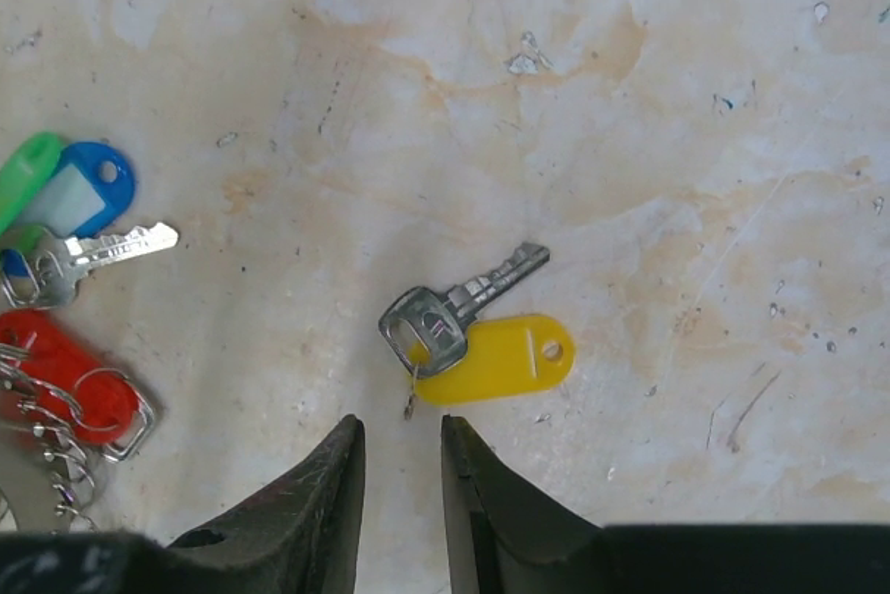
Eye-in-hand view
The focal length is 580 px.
Input: With left and right reversed by mistake, which of the yellow tag located at x=524, y=354 or the red tag located at x=60, y=361 would be picked as 'the one on the right'?
A: the red tag
B: the yellow tag
Output: A
Input: An arm moving in from the image's right side grabs the first object it reaches horizontally. Which is it, the red tag located at x=60, y=361 or the key located at x=439, y=317?
A: the key
B: the red tag
Output: A
